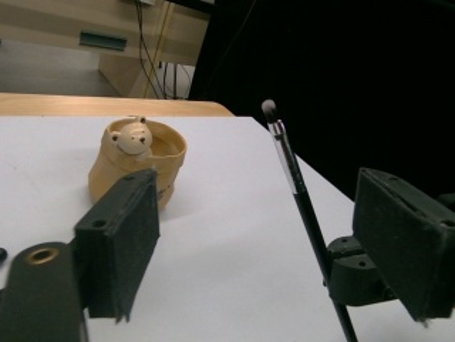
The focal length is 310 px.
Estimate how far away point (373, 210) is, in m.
0.091
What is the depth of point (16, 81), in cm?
156.7
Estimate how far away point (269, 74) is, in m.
1.373
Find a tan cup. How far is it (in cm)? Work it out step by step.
Location: (114, 164)
Opposite edges: (97, 158), (179, 167)
Apparent size = √((179 − 97)² + (167 − 158)²) = 82 px
Real size ≈ 7.6 cm
Distance from the camera = focal length × real size ÷ apparent size = 310 × 7.6 ÷ 82 = 28.7 cm
